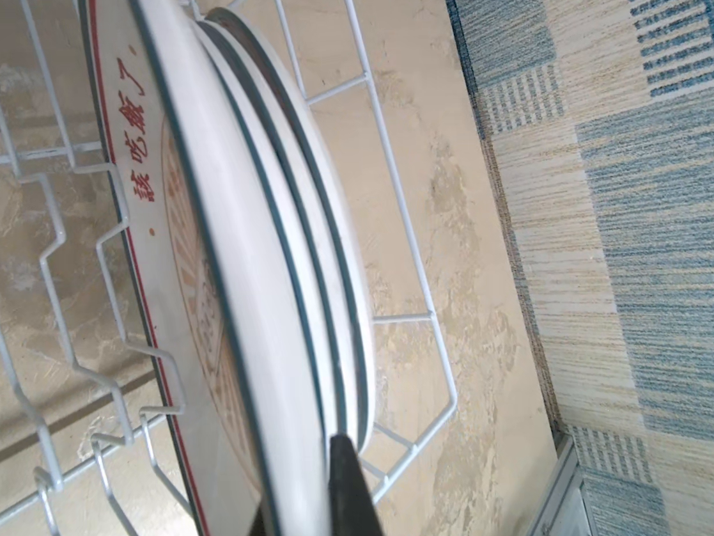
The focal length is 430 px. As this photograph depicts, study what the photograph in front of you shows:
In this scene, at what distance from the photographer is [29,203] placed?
0.701 feet

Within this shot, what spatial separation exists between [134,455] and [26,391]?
0.227ft

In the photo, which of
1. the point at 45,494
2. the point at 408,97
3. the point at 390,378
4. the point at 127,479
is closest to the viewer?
the point at 45,494

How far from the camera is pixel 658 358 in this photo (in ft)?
2.004

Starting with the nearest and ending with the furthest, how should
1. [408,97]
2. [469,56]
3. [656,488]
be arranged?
[408,97], [469,56], [656,488]

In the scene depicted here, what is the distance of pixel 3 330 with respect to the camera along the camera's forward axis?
8.10 inches

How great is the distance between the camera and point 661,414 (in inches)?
24.98

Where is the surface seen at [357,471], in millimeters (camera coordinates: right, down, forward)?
(-1, 35, 85)

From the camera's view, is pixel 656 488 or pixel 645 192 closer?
pixel 645 192

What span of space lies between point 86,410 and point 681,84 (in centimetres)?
62.8

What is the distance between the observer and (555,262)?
65.3 centimetres

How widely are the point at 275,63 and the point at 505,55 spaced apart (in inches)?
23.36

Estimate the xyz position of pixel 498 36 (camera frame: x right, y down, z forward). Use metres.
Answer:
(0.196, -0.305, 0.589)

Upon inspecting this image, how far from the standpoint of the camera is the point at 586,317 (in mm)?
651

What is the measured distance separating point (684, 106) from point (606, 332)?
0.289 metres

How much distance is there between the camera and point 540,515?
631 mm

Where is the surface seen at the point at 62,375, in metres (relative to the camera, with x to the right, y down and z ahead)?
(-0.159, 0.054, 0.225)

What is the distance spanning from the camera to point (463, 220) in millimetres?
544

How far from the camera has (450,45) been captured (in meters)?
0.551

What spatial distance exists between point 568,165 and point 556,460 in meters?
0.394

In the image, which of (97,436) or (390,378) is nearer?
(97,436)

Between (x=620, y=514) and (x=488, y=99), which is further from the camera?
(x=620, y=514)

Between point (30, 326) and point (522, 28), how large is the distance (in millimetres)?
623
